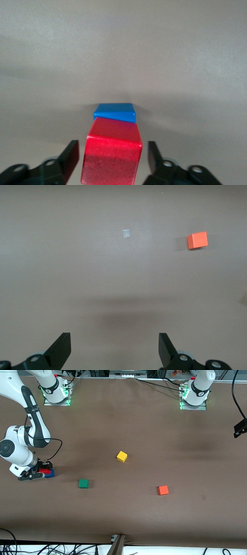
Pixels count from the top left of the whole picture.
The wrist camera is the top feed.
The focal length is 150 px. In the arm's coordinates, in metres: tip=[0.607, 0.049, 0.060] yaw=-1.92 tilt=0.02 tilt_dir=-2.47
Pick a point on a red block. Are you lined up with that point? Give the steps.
Red block: at (112, 154)
Spot straight below the gripper: (114, 147)
Gap right in the image ≈ 0.000 m
Gap up in the image ≈ 0.012 m, after correcting for the viewing angle (in raw pixels, the point is below the landing spot)
Image right, in the arm's axes = (cos(yaw), sin(yaw)) = (cos(-1.92), sin(-1.92)) = (-0.342, -0.940)
Image up, in the arm's axes = (-sin(yaw), cos(yaw)) = (0.940, -0.342)
Move = gap right × image right + gap up × image up = 0.000 × (-0.342, -0.940) + 0.012 × (0.940, -0.342) = (0.011, -0.004) m
New position = tip + move = (0.607, 0.049) + (0.011, -0.004) = (0.618, 0.045) m
Length of the move = √(0.011² + (-0.004)²) = 0.012 m
Lined up (within 0.02 m)? 0.012 < 0.02, so yes
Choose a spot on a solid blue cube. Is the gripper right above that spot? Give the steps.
Solid blue cube: at (115, 111)
Spot straight below the gripper: (114, 147)
Gap right in the image ≈ 0.002 m
Gap up in the image ≈ 0.037 m
Image right, in the arm's axes = (cos(yaw), sin(yaw)) = (cos(-1.92), sin(-1.92)) = (-0.342, -0.940)
Image up, in the arm's axes = (-sin(yaw), cos(yaw)) = (0.940, -0.342)
Move = gap right × image right + gap up × image up = 0.002 × (-0.342, -0.940) + 0.037 × (0.940, -0.342) = (0.034, -0.015) m
New position = tip + move = (0.607, 0.049) + (0.034, -0.015) = (0.641, 0.034) m
Length of the move = √(0.034² + (-0.015)²) = 0.037 m
Lined up (within 0.02 m)? 0.037 ≥ 0.02, so no
